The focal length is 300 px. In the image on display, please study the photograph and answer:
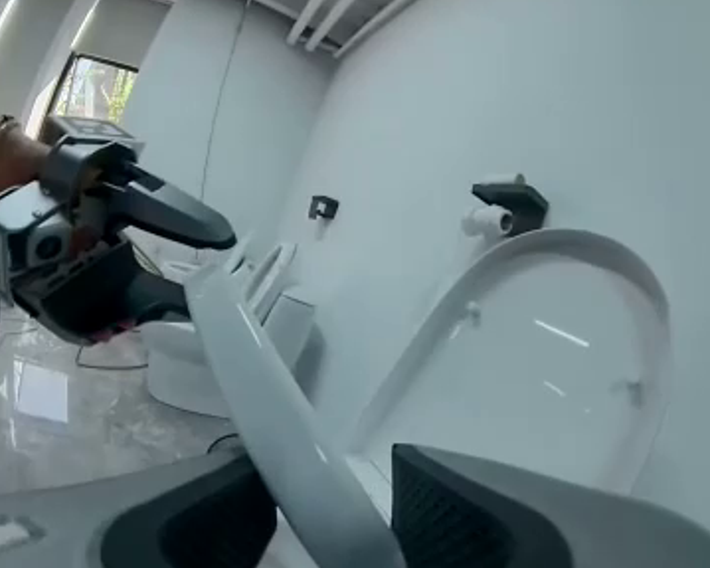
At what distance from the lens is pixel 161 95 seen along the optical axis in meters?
1.892

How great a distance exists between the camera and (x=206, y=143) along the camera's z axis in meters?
2.132

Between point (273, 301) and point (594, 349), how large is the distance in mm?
1043

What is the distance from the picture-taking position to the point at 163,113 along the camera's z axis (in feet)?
6.365

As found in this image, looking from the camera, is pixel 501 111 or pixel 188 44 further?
pixel 188 44

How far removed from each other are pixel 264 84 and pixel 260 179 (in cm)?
78.7

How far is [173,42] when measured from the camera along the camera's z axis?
178.6cm

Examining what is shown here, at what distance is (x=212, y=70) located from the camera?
1.970 m

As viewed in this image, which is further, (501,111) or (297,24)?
(297,24)

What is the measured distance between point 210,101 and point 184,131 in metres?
0.311

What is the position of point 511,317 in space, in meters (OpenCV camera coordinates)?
(0.249, 0.051, 0.451)

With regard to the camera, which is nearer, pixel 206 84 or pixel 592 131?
pixel 592 131

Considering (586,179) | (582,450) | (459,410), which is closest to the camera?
(582,450)

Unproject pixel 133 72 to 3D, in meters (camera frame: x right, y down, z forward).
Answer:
(-1.814, -1.818, 1.866)

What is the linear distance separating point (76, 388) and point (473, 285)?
1.258 metres

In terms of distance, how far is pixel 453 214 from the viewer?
0.966 meters

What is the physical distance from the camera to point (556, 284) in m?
0.417

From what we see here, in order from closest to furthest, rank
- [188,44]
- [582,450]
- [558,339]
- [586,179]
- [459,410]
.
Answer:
[582,450] → [558,339] → [459,410] → [586,179] → [188,44]

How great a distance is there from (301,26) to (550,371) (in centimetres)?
283.6

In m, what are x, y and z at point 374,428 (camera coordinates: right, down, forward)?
(0.039, 0.264, 0.516)

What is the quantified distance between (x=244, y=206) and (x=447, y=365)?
7.583 ft

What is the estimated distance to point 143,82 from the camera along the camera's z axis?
1.803m

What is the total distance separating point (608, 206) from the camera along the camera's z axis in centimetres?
54.4
